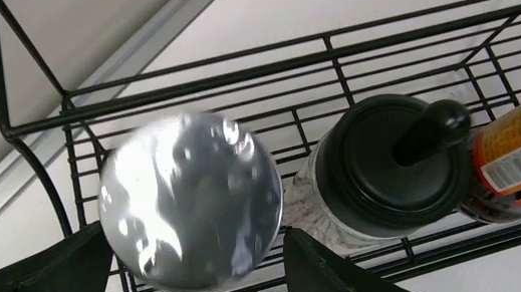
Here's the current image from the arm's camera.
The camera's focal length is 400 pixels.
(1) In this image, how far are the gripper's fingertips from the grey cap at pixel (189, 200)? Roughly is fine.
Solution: roughly 0.03 m
